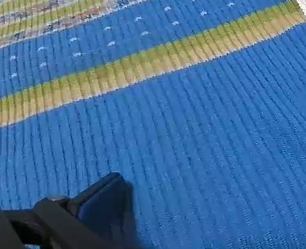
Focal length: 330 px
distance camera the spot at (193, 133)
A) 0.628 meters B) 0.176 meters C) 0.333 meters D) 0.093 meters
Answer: B) 0.176 meters
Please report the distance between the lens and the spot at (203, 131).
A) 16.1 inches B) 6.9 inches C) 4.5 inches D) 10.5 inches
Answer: B) 6.9 inches
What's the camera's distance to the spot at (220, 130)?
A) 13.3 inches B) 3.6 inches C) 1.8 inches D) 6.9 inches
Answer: D) 6.9 inches
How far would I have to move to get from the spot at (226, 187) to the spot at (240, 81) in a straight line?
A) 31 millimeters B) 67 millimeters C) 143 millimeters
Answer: B) 67 millimeters
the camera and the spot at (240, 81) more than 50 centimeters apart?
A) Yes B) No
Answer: B) No
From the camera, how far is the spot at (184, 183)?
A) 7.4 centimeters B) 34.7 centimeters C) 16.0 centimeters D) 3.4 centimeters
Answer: C) 16.0 centimeters
